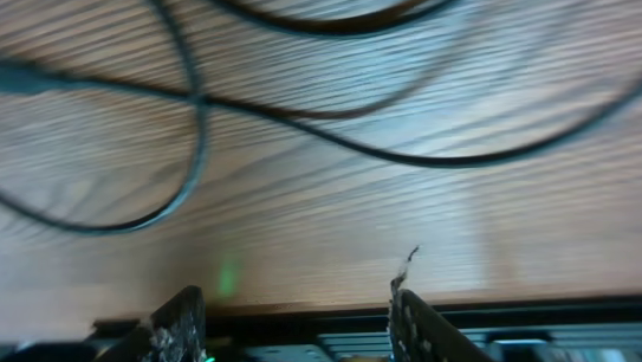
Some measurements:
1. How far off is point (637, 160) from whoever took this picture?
About 16.9 cm.
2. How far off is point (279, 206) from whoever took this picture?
About 21.0 cm.
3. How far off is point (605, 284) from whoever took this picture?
About 26.2 cm.
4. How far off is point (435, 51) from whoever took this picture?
About 13.2 cm.
